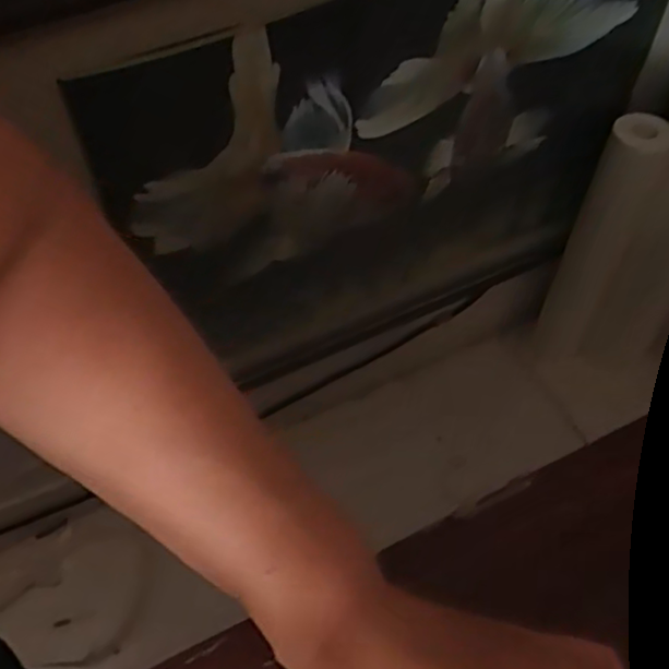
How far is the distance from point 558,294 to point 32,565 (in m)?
0.973

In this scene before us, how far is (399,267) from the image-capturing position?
1.014 meters

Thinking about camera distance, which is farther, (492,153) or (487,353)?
(487,353)

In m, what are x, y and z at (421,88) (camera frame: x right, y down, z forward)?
(0.097, -0.272, 0.801)

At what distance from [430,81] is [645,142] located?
15.08 inches

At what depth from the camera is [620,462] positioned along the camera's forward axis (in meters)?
0.354

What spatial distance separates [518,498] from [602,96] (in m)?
0.741

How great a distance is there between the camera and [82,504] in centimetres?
115.0

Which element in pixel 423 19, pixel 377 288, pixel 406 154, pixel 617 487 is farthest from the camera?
pixel 377 288

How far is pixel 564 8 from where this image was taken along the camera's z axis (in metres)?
0.798

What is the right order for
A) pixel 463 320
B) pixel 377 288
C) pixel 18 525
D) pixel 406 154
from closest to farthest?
pixel 406 154 < pixel 377 288 < pixel 18 525 < pixel 463 320

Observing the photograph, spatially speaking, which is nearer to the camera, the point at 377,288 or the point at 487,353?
the point at 377,288

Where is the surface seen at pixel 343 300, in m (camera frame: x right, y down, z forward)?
(0.012, -0.047, 1.014)

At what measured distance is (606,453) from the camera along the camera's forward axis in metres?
0.357

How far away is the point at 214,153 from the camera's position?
0.744m

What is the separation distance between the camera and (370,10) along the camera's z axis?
0.700 m

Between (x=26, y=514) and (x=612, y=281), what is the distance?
1021 millimetres

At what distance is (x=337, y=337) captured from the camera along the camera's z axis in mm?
1091

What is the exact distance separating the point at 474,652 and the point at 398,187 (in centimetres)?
70.7

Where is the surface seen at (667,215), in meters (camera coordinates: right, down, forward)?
(0.503, -0.180, 1.115)

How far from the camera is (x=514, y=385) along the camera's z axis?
139.4 centimetres

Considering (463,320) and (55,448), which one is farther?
(463,320)

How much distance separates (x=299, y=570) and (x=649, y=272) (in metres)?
1.098
